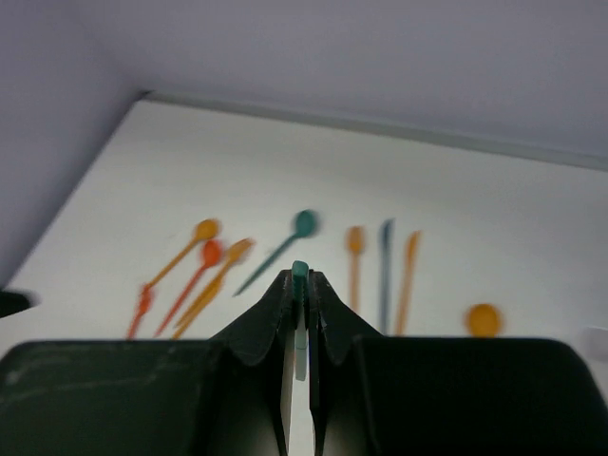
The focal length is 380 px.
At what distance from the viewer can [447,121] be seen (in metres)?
0.595

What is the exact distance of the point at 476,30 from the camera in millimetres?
451

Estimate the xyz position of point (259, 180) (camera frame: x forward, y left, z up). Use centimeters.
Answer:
(66.3, 7.2, 8.0)

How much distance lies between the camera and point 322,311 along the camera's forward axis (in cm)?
10.0

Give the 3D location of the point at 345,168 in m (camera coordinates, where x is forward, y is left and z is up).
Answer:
(0.634, -0.075, 0.098)

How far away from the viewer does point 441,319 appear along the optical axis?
1.599 feet

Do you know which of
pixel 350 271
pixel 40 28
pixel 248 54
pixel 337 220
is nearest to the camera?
pixel 350 271

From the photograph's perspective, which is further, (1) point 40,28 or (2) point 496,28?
(1) point 40,28

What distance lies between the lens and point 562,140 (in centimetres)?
54.2

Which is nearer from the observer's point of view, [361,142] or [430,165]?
[430,165]

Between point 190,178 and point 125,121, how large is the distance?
265mm

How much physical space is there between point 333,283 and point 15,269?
65.8 cm

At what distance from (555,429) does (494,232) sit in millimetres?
555

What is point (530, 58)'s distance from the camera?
45.5 cm

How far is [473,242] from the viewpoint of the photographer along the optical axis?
1.720 ft

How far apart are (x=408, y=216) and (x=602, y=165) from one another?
288mm

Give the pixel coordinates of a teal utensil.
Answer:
[300, 274]

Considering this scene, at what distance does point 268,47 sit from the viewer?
602 mm
